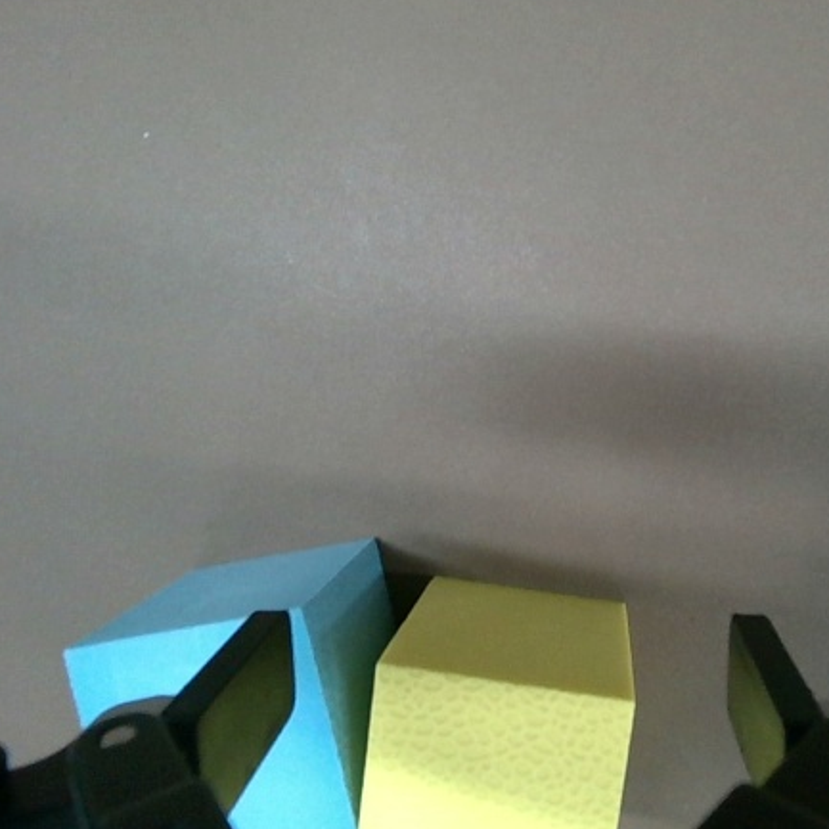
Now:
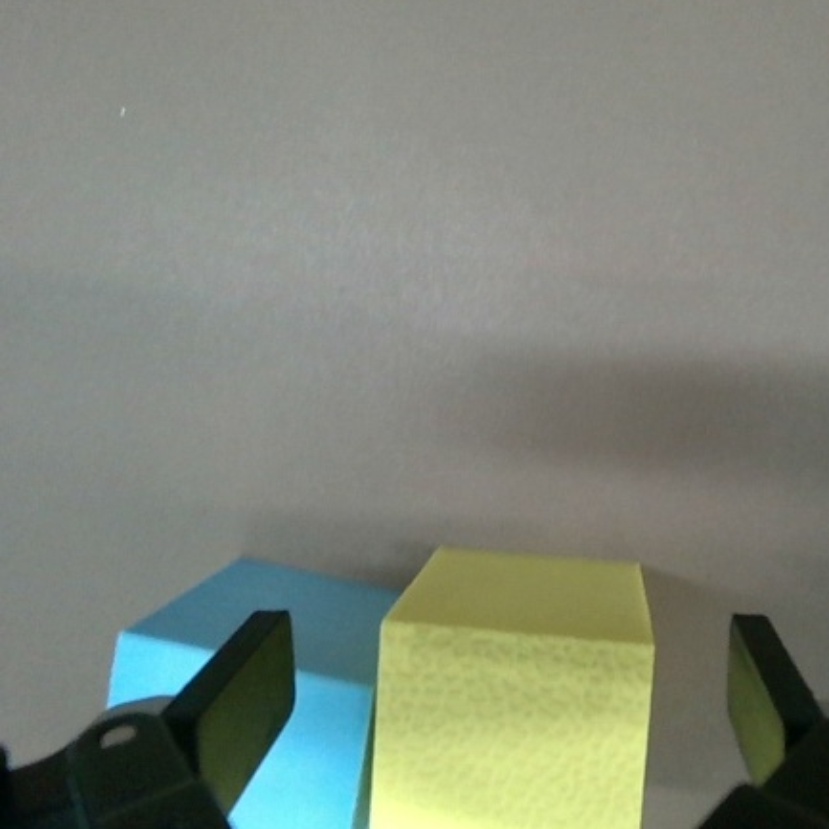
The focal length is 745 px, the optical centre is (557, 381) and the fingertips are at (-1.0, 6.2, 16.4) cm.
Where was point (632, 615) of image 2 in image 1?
[616, 668]
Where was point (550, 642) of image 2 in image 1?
[536, 693]
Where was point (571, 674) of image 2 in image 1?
[555, 724]
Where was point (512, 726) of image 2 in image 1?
[496, 769]
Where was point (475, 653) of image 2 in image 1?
[464, 699]
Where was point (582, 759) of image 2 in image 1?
[561, 802]
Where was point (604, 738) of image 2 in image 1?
[582, 784]
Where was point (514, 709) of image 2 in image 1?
[498, 753]
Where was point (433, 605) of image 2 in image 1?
[425, 650]
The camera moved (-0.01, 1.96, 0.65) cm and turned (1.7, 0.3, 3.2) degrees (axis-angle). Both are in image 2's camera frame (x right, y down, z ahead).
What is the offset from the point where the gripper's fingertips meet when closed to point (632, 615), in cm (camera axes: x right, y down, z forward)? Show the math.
Match in image 1: (616, 668)
Lens distortion: small
Without the rotation = (616, 668) rotated by (-1.7, -0.3, -3.2) degrees = (629, 690)
Disparity in y = 690 - 615 = 75 px
Pixels from centre = 690 - 381 = 309 px
Depth = (focal length * move down - pixels from centre * move ahead) / disparity = (745 * 1.96 - 309 * 0.65) / 75 = (1460.2 - 200.85) / 75 = 1259.35 / 75 = 16.8 cm
Right of the camera = (x - centre x) * depth / focal length = (632 - 557) * 16.8 / 745 = 1.7 cm
Down from the camera = (y - centre y) * depth / focal length = (615 - 381) * 16.8 / 745 = 5.3 cm
From the fingertips = (right, down, depth) - fingertips = (1.7, 5.3, 16.8) - (-1.0, 6.2, 16.4) = (2.7, -0.9, 0.4) cm
Would closing now pinch that exact spot? maybe
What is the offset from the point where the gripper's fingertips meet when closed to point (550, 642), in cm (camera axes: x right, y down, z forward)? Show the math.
Match in image 1: (536, 693)
Lens distortion: small
Without the rotation = (536, 693) rotated by (-1.7, -0.3, -3.2) degrees = (550, 720)
Disparity in y = 720 - 642 = 78 px
Pixels from centre = 720 - 381 = 339 px
Depth = (focal length * move down - pixels from centre * move ahead) / disparity = (745 * 1.96 - 339 * 0.65) / 78 = (1460.2 - 220.35) / 78 = 1239.85 / 78 = 15.9 cm
Right of the camera = (x - centre x) * depth / focal length = (550 - 557) * 15.9 / 745 = -0.1 cm
Down from the camera = (y - centre y) * depth / focal length = (642 - 381) * 15.9 / 745 = 5.6 cm
From the fingertips = (right, down, depth) - fingertips = (-0.1, 5.6, 15.9) - (-1.0, 6.2, 16.4) = (0.9, -0.6, -0.5) cm
Would closing now pinch that exact spot? yes
